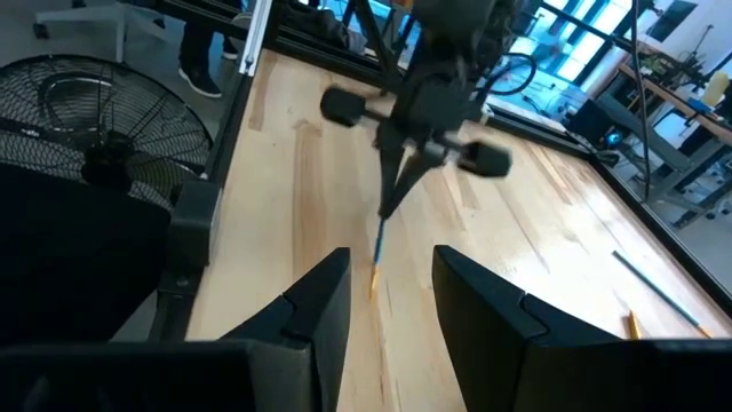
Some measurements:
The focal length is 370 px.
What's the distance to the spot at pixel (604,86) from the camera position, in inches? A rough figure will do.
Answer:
140
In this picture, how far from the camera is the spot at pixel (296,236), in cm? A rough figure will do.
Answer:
33
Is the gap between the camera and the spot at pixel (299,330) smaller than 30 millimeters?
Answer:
No.
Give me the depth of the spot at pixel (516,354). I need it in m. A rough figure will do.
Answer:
0.06
